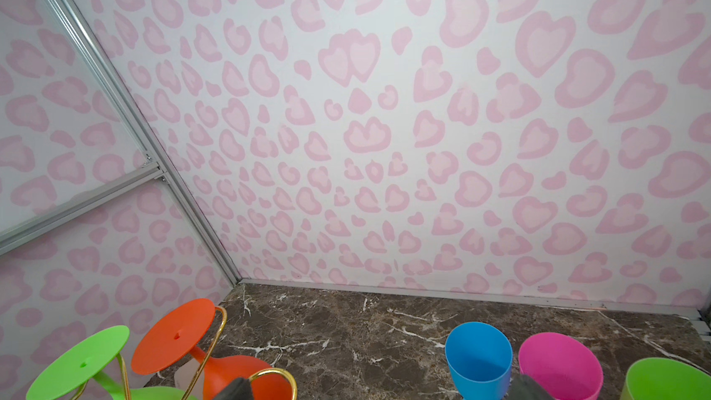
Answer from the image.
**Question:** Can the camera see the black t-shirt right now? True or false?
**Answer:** False

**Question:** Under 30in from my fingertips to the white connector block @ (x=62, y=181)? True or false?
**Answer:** I can't answer that: there isn't a white connector block in the photo.

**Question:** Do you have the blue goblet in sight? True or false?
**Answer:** True

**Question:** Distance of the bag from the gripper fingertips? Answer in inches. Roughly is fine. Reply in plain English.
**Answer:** The camera can't see the bag from here.

